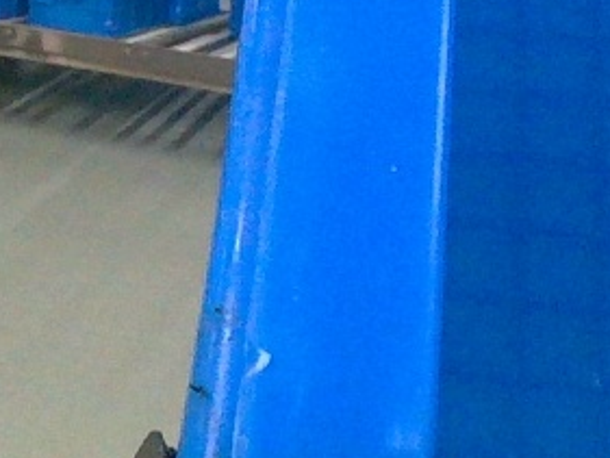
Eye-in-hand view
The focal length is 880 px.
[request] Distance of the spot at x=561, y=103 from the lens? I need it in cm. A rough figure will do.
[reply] 26 centimetres
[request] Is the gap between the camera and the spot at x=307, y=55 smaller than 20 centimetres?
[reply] yes
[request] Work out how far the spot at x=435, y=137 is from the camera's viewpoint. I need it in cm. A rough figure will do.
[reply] 8 centimetres
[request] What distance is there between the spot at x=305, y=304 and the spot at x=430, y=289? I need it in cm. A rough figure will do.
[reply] 1 centimetre
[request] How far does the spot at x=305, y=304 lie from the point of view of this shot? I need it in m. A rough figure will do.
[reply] 0.07 metres
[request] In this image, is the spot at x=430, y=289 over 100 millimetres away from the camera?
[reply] no
